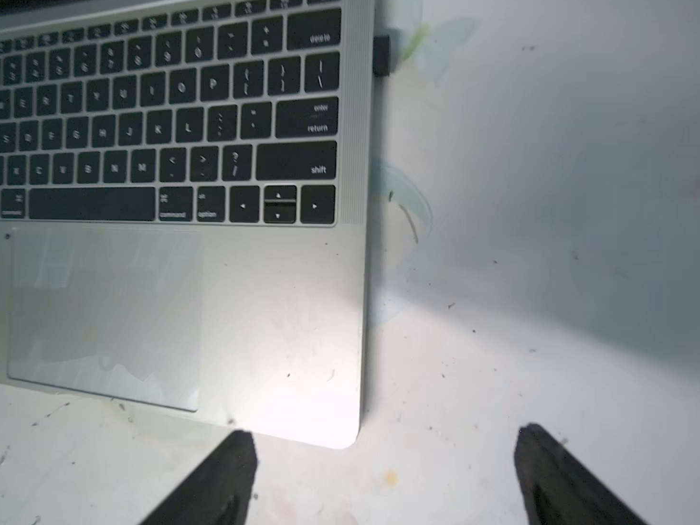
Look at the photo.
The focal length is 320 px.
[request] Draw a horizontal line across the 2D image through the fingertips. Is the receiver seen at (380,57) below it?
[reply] No.
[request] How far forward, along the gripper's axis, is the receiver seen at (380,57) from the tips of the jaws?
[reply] ~4.3 inches.
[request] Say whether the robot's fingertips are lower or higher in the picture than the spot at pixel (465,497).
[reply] Higher.
